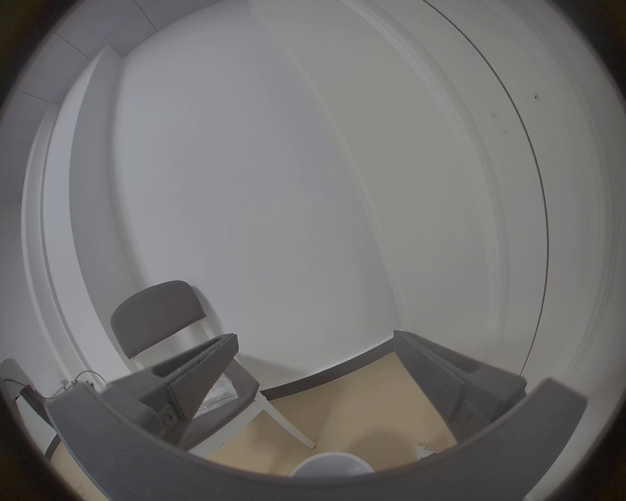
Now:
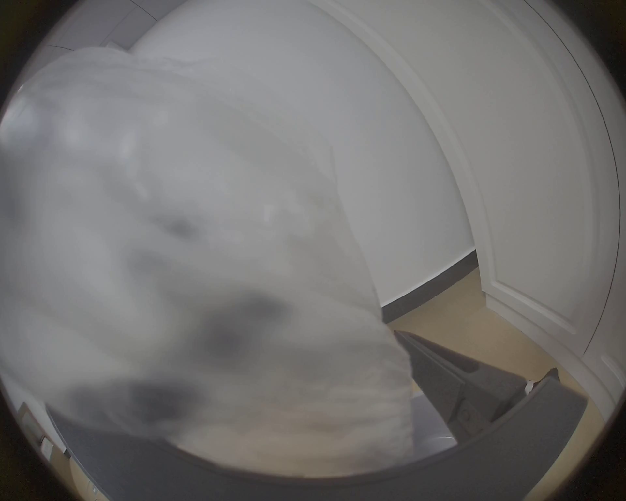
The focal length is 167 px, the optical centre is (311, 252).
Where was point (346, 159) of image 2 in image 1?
[305, 252]
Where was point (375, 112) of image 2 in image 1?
[340, 205]
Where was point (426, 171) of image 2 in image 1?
[378, 263]
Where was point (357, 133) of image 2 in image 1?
[319, 228]
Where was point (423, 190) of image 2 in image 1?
[372, 280]
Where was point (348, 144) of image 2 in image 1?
[309, 238]
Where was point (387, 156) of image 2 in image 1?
[343, 250]
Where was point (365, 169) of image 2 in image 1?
[321, 263]
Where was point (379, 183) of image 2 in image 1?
[333, 275]
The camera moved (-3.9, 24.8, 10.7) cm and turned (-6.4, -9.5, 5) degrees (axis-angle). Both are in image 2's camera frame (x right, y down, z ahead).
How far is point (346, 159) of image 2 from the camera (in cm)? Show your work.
Match in image 1: (305, 252)
Lens distortion: too large to triangulate
Estimated depth ≈ 52.6 cm
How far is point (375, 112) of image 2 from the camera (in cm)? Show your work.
Match in image 1: (340, 205)
Lens distortion: too large to triangulate
Estimated depth ≈ 47.7 cm
